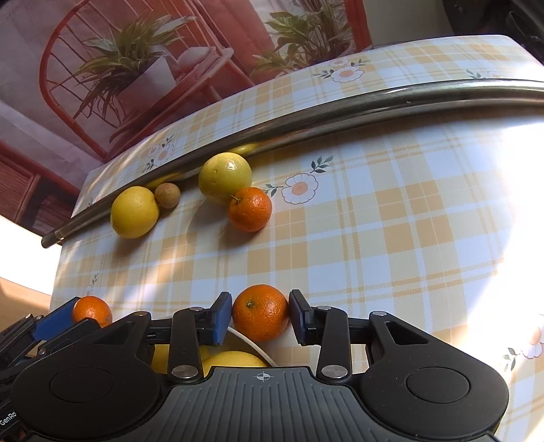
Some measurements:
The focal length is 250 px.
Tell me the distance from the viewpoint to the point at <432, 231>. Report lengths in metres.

0.142 metres

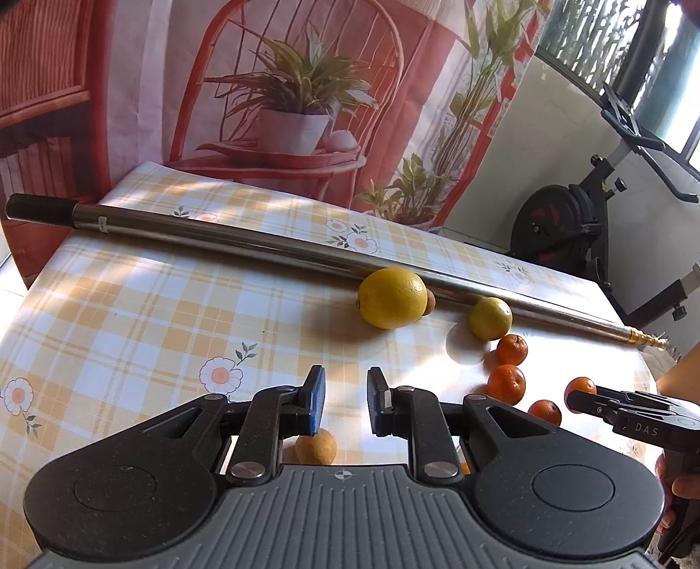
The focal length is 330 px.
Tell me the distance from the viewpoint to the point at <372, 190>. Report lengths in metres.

0.786 metres

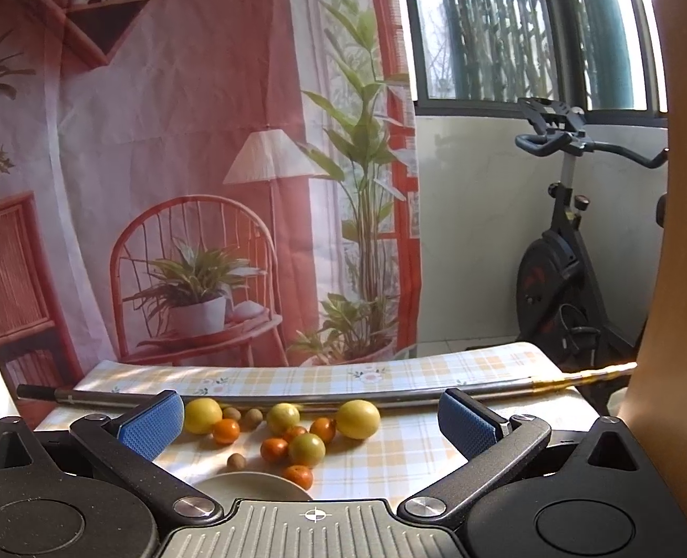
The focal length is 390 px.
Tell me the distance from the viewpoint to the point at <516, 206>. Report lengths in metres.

1.519 metres

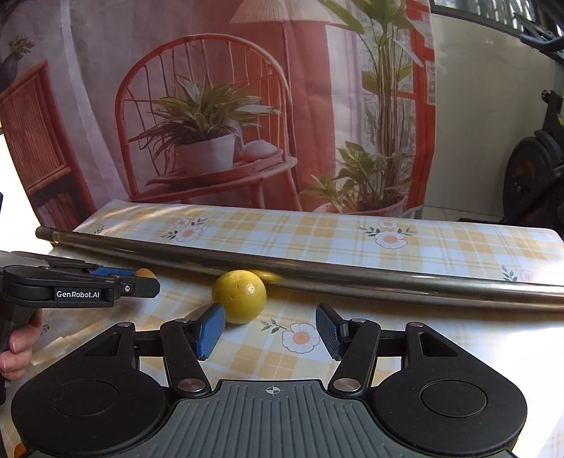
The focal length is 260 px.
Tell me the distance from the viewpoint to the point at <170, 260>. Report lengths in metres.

0.281 metres

